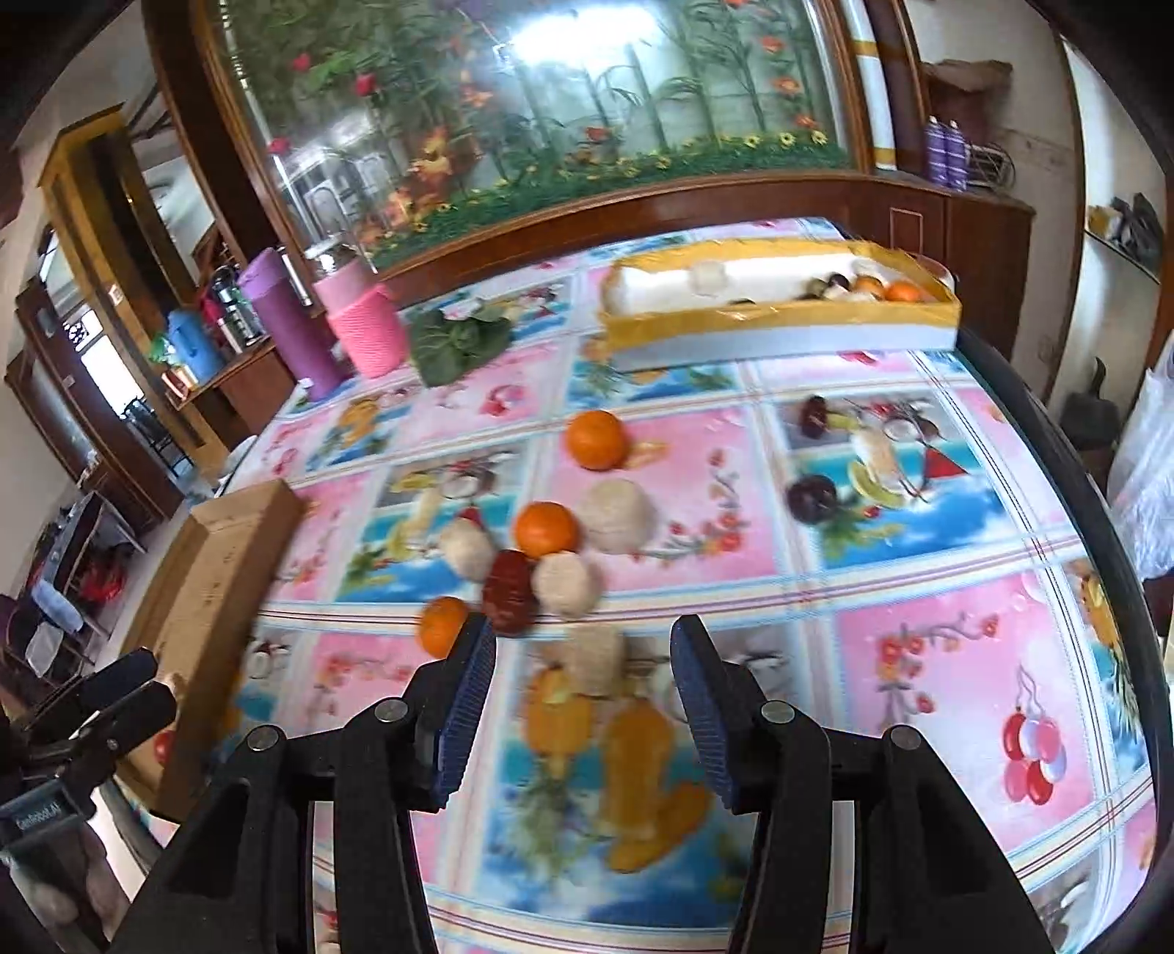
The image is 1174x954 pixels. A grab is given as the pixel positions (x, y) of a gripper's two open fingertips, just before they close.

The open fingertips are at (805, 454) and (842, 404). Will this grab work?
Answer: Yes

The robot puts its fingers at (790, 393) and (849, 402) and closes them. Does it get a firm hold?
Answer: No

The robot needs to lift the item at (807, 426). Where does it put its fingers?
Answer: [[782, 419], [844, 427]]

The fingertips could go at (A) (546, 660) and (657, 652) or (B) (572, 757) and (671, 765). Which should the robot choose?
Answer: A

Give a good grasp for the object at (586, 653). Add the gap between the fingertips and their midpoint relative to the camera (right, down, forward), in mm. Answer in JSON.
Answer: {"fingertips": [[551, 671], [652, 663]], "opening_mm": 44, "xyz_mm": [9, 69, 183]}

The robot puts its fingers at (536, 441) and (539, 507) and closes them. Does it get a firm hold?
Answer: No

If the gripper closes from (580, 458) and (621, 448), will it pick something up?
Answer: No

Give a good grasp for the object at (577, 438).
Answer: [[560, 463], [641, 444]]

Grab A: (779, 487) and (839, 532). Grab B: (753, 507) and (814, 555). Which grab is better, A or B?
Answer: A

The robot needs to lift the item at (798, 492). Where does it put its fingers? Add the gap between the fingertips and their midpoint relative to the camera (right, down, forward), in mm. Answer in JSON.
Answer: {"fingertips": [[798, 473], [830, 545]], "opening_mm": 49, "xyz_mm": [117, 0, 204]}

